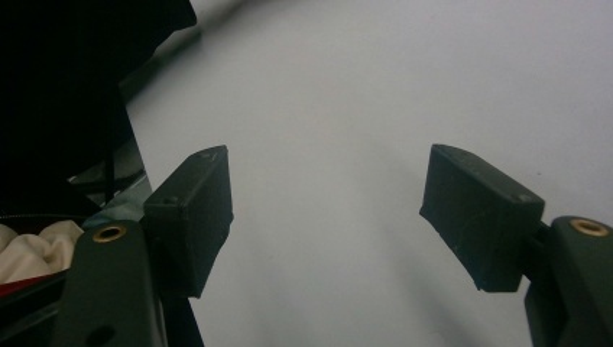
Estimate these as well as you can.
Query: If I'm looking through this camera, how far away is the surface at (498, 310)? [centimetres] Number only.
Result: 12.9
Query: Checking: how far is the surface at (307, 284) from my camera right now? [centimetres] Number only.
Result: 16.7
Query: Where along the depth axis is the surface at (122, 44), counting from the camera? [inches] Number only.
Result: 12.1
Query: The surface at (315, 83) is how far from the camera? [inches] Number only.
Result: 9.4
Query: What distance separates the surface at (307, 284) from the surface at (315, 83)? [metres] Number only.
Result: 0.147
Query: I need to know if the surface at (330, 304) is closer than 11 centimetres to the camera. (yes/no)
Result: No
